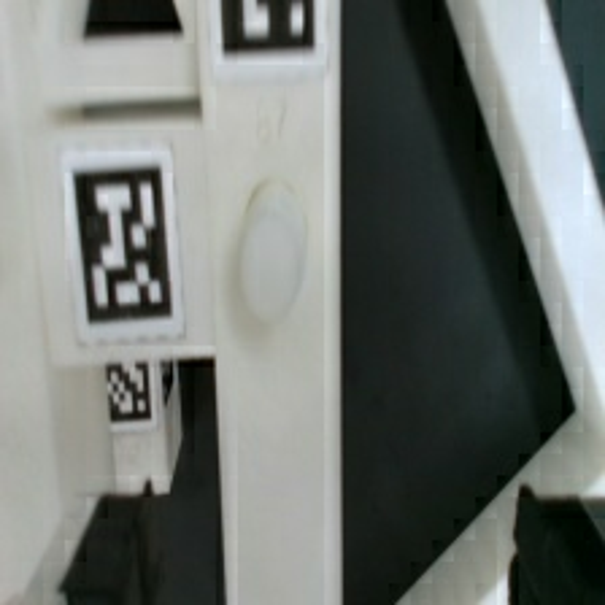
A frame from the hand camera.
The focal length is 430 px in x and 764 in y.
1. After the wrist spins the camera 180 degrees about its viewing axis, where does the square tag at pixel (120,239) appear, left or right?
Right
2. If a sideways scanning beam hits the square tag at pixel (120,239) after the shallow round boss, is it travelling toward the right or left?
Left
